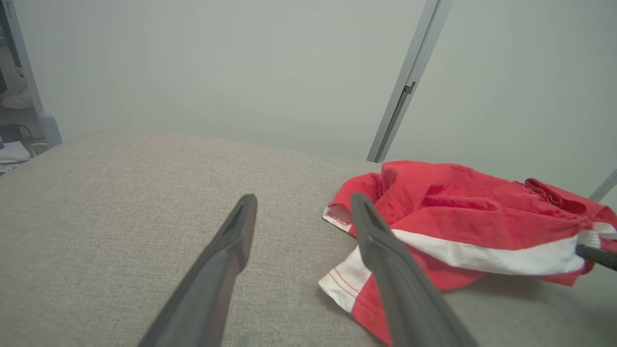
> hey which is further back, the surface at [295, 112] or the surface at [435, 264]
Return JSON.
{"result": "surface at [295, 112]"}
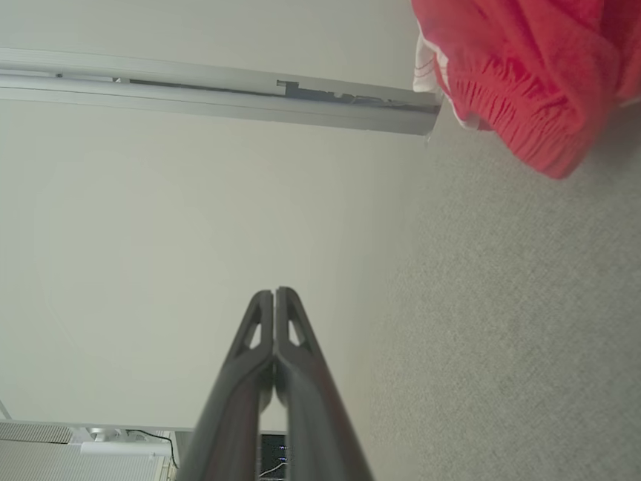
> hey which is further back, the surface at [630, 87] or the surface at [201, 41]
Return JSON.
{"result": "surface at [201, 41]"}
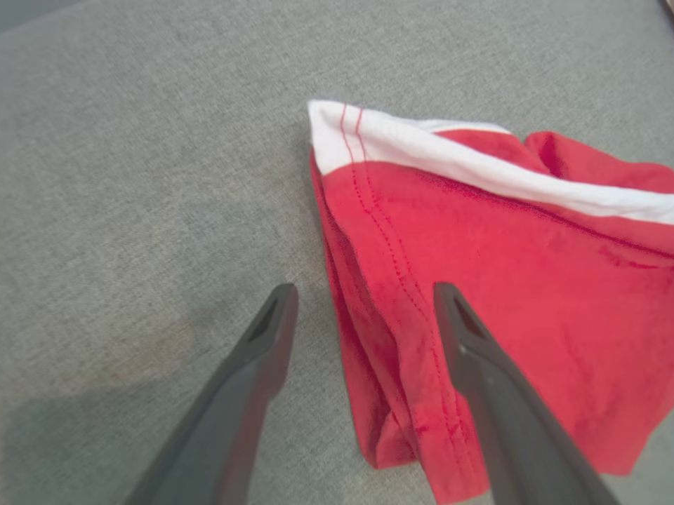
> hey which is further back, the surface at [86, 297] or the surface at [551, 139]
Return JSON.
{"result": "surface at [551, 139]"}
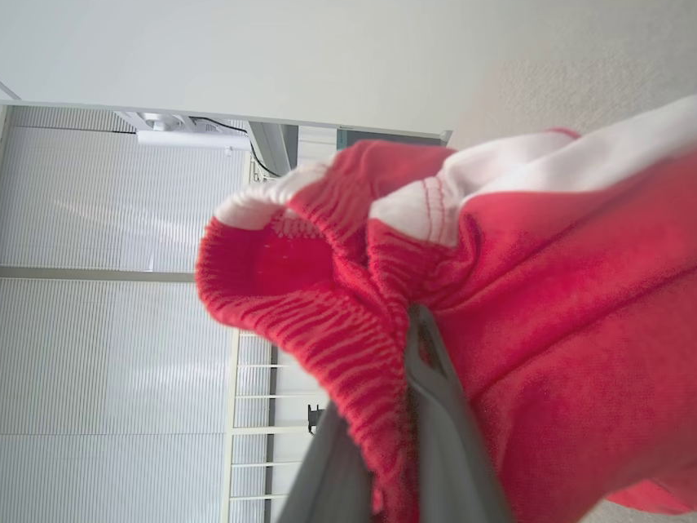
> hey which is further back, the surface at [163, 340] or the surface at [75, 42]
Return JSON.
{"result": "surface at [163, 340]"}
